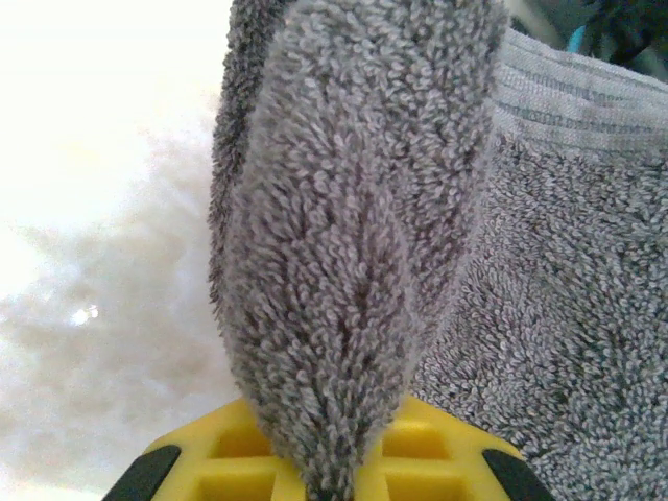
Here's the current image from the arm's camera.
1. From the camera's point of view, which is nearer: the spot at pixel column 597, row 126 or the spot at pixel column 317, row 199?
the spot at pixel column 317, row 199
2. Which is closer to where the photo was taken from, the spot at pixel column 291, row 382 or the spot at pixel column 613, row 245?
the spot at pixel column 291, row 382
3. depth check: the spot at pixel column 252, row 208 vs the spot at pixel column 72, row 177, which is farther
the spot at pixel column 72, row 177
